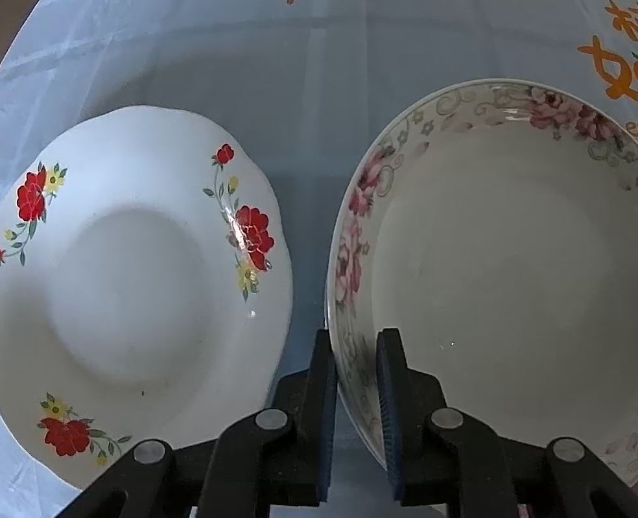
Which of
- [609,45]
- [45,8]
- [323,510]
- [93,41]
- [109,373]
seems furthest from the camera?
[45,8]

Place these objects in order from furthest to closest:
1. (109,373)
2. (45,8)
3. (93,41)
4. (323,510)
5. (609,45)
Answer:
(45,8)
(93,41)
(609,45)
(109,373)
(323,510)

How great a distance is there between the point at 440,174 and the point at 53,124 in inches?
9.69

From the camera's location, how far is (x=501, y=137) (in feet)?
0.487

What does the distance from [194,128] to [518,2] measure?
0.235 meters

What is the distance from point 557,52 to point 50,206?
0.317 metres

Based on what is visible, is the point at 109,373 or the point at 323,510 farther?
the point at 109,373

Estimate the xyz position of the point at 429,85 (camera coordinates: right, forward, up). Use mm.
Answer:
(59, 196, 94)

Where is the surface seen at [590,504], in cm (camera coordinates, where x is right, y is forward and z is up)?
(4.5, 4.7, -4.3)

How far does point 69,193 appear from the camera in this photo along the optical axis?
0.593ft

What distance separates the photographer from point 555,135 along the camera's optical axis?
14.6 cm

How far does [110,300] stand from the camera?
0.584 feet

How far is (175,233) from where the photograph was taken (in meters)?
0.182

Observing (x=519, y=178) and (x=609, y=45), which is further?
(x=609, y=45)

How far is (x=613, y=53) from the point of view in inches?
7.72

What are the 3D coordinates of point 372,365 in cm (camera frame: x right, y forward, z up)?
(1.7, 12.5, -3.5)

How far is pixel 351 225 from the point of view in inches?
4.89

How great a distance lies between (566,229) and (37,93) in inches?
13.88

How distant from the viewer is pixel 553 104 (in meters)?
0.139

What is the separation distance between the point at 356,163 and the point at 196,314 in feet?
0.334

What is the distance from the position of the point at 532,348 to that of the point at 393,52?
17.3cm

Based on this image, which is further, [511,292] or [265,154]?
[265,154]

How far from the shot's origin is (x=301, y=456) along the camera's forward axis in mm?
73
